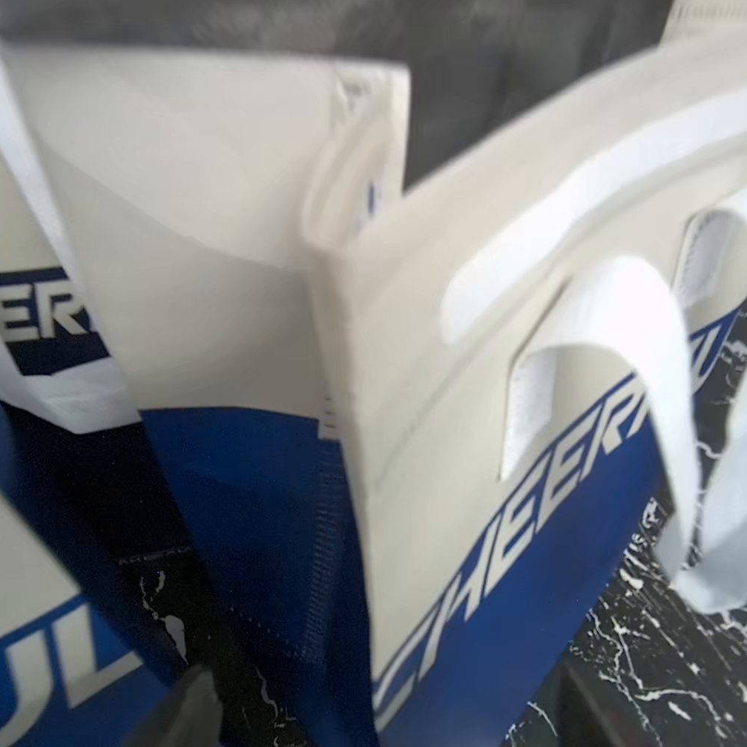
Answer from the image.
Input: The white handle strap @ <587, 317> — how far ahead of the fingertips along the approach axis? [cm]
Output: 2.4 centimetres
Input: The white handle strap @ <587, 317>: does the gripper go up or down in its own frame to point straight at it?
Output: up
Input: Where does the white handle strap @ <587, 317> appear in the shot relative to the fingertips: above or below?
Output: above
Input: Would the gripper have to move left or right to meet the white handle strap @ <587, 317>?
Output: right
